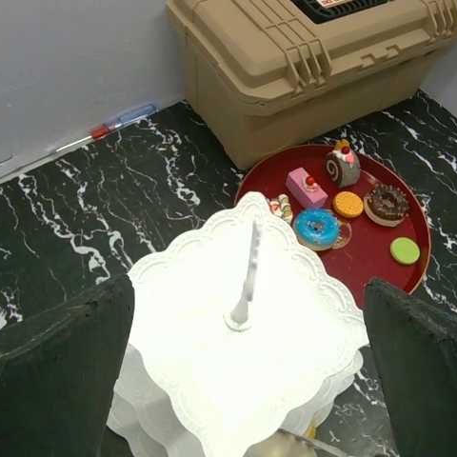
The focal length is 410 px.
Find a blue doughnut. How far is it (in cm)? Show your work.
Pixel: (315, 221)
Endpoints: (316, 208), (316, 246)
Apparent size = 246 - 208 = 38 px
Physical size ≈ 5.8 cm
Depth = focal length · physical size / apparent size = 410 · 5.8 / 38 = 62.6 cm
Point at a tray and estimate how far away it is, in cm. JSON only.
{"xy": [363, 261], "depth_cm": 61.5}
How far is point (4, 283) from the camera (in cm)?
54.3
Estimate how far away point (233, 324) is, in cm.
28.9
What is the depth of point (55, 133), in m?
0.66
